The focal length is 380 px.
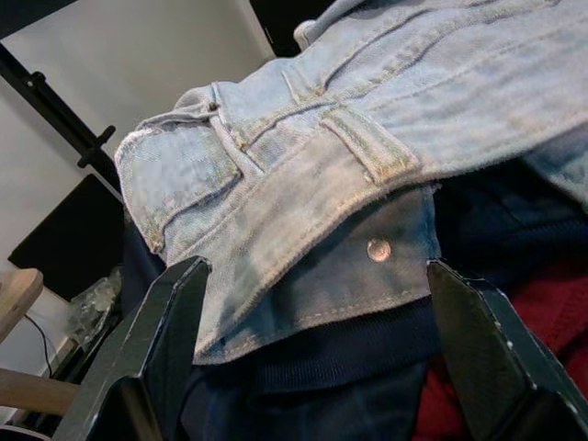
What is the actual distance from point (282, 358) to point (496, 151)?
3.85 inches

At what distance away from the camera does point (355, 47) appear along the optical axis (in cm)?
20.1

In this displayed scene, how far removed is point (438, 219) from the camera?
5.25 inches

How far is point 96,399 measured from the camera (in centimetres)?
6.0

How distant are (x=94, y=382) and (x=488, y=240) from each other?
114mm

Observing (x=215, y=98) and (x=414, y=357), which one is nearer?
(x=414, y=357)

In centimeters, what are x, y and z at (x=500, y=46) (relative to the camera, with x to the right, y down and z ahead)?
(8.0, -6.8, 14.4)

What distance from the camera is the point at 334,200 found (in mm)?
115

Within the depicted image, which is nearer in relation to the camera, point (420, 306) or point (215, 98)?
point (420, 306)

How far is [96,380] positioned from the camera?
6.4cm

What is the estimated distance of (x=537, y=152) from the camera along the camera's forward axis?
119 millimetres

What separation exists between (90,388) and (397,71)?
164 mm

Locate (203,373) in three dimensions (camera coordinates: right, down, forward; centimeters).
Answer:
(-3.4, 5.7, 13.8)

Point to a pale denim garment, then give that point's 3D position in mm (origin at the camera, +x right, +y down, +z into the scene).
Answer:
[367, 138], at (23, -27, 121)

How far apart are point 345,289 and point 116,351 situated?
0.255 feet

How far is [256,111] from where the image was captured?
0.19 m

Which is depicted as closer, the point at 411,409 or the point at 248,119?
the point at 411,409

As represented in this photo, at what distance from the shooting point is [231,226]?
144mm
